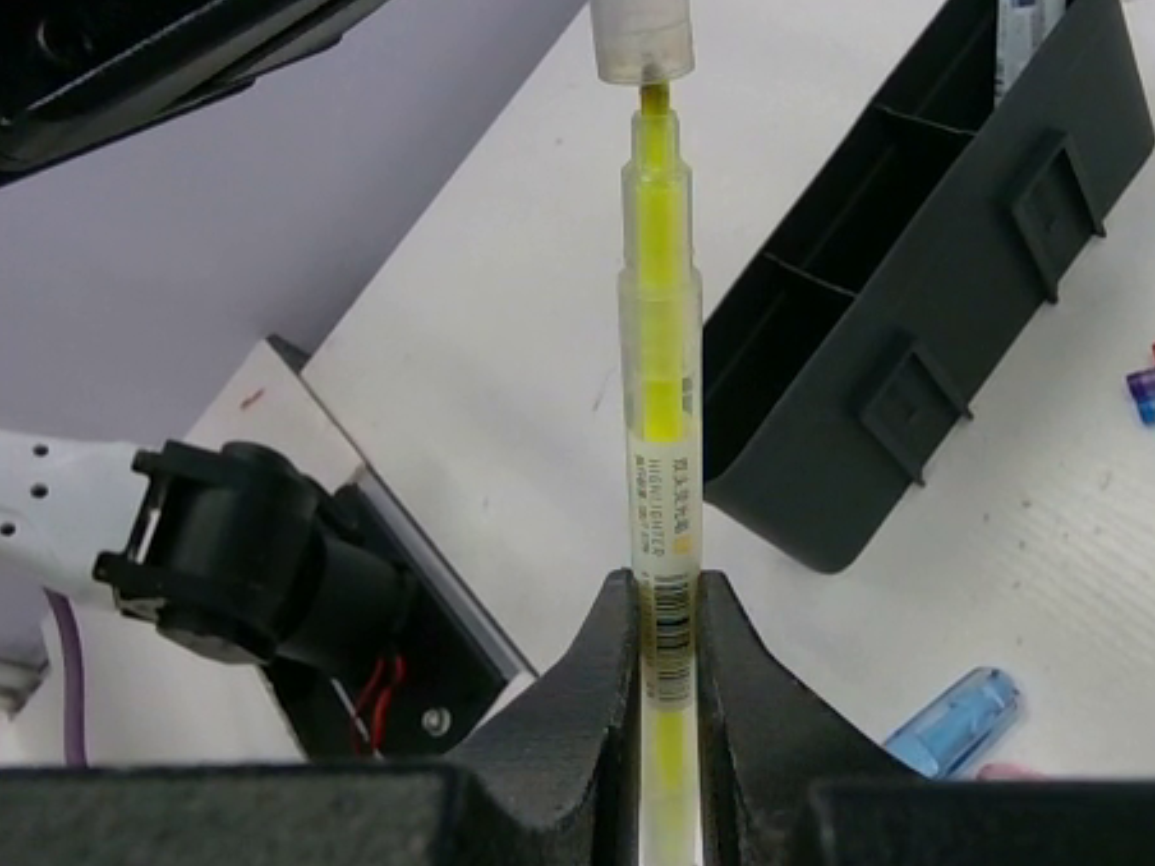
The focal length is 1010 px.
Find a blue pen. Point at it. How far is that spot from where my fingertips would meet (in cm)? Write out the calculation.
Where the fingertips would meet: at (672, 579), depth ≈ 14.9 cm
Blue pen: at (959, 724), depth ≈ 34.4 cm
Forward = object depth − fingertip depth = 34.4 − 14.9 = 19.5 cm
Right of the fingertips ≈ 9.7 cm
Down from the fingertips ≈ 7.3 cm
Total distance = √(forward² + right² + down²) = √(19.5² + 9.7² + 7.3²) = 23.0 cm
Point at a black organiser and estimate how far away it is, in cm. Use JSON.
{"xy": [852, 346], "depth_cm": 34.1}
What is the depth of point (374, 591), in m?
0.496
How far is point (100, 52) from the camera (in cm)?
11.0
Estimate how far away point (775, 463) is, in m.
0.343
